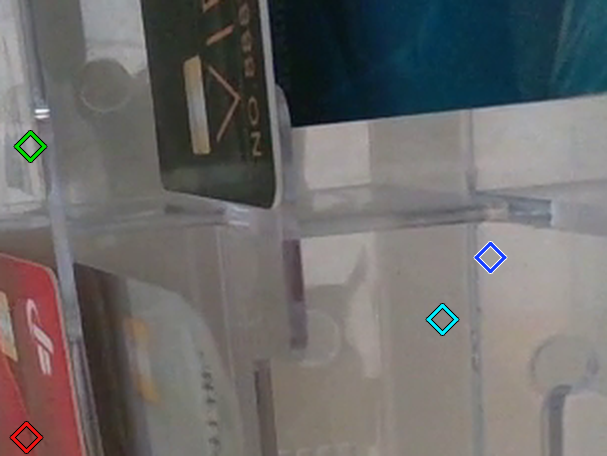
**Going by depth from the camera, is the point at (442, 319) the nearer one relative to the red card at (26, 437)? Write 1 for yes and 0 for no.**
0

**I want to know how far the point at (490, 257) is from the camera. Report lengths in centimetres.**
15.2

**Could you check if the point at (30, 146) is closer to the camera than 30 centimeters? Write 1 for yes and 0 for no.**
1

